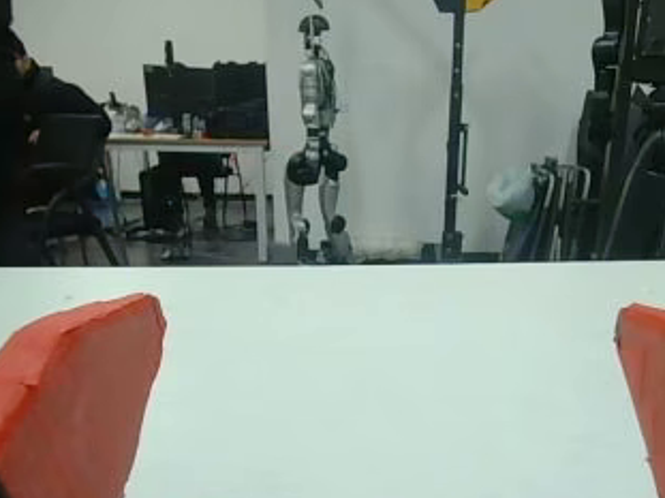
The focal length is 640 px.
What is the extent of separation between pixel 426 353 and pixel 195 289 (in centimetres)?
29.2

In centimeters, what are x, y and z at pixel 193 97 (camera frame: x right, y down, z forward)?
(-81.2, -87.3, 416.5)

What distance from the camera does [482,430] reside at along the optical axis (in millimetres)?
320

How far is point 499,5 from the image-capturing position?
3577 millimetres

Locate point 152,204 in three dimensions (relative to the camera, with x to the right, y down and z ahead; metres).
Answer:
(-1.126, -0.263, 4.325)

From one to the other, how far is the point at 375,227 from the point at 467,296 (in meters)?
3.343

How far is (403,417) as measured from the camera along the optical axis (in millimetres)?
339

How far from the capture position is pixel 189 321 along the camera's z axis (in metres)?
0.537

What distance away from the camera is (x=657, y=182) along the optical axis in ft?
7.948

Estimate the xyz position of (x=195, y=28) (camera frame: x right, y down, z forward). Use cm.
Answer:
(-86.3, -138.0, 459.7)

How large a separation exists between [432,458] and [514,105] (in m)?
3.672

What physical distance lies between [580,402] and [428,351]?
0.409 ft

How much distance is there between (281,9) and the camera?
3.697 meters

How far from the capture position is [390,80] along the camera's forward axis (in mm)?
3707

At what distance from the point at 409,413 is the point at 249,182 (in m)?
4.000

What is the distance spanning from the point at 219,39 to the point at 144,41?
50.2cm

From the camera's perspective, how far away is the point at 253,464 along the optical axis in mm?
288

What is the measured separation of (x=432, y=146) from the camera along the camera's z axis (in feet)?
12.300
